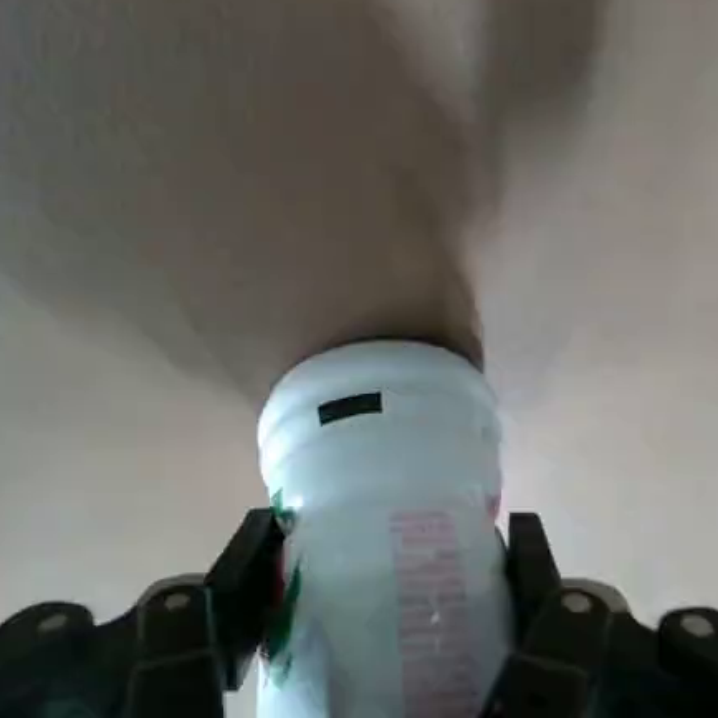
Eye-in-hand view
end effector lateral offset to the white bottle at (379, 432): 3 mm to the left
the white bottle up/down offset (gripper frame): 31 mm up
